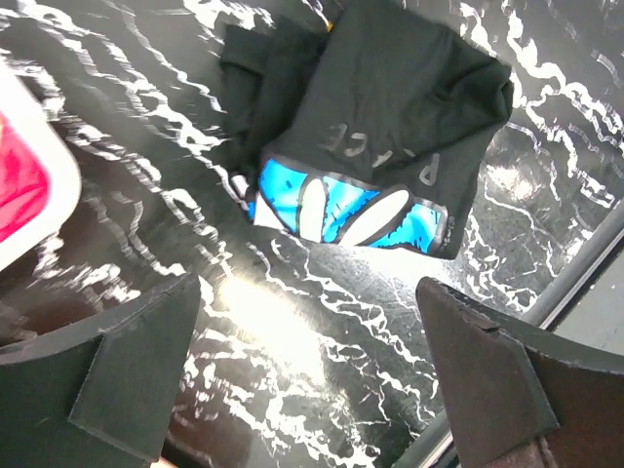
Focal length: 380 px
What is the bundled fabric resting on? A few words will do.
A dark, white-veined marble-like surface
Which one is deeper in the image, the spot at pixel 572,296 or the spot at pixel 192,201? Tell me briefly.
Looks like the spot at pixel 572,296.
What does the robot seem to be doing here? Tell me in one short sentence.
It seems to be handling or folding a piece of clothing.
Estimate depth: the black t-shirt at pixel 390,88. Use cm. Tell me briefly.
34 cm or so.
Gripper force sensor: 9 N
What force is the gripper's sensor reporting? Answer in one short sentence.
The gripper force sensor reads 9 N.
i need the depth for the spot at pixel 443,44
Use cm. Tell me briefly.
Somewhere near 34 cm.
For the spot at pixel 11,211 and the spot at pixel 134,147, whose distance to the camera is larger? Tell me briefly.
Looks like the spot at pixel 134,147.
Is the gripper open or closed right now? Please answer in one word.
Open
